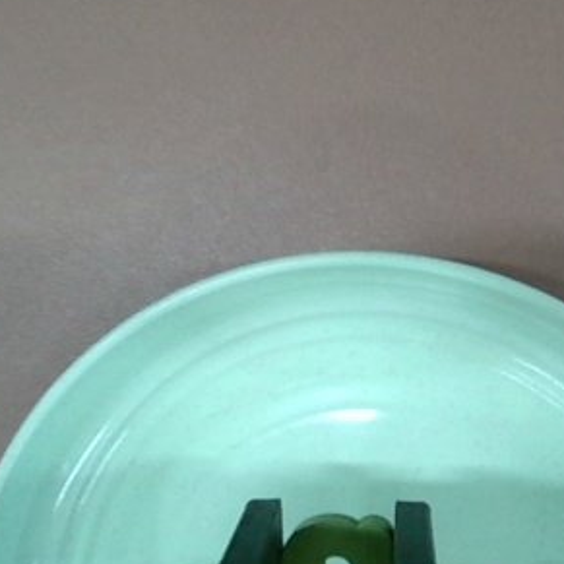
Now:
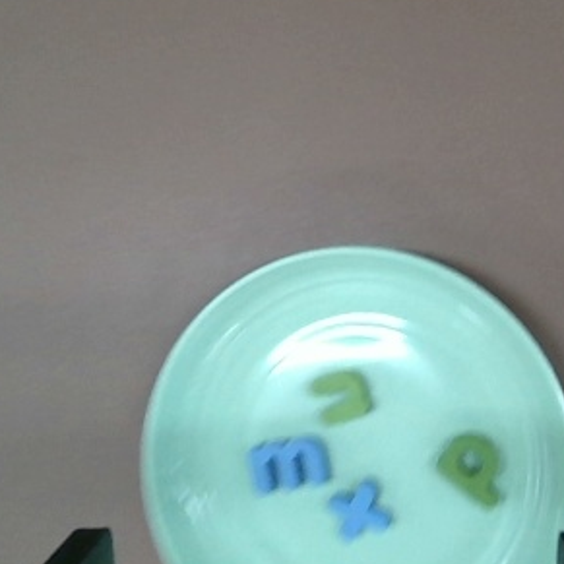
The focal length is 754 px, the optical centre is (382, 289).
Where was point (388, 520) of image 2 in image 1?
out of view
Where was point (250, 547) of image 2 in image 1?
out of view
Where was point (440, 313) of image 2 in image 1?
[537, 384]
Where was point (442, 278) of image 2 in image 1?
[557, 322]
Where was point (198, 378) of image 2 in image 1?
[69, 488]
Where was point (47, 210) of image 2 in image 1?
out of view
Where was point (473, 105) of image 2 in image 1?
out of view
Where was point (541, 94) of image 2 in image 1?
out of view
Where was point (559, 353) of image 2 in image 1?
out of view
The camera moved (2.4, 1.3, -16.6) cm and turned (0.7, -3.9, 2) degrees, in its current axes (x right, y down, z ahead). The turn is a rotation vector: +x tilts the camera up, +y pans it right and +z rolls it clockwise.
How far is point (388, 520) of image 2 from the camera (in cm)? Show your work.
Match in image 1: out of view, so can't triangulate
Depth ~ 34.8 cm
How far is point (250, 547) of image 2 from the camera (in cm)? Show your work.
Match in image 1: out of view, so can't triangulate
Depth ~ 36.4 cm
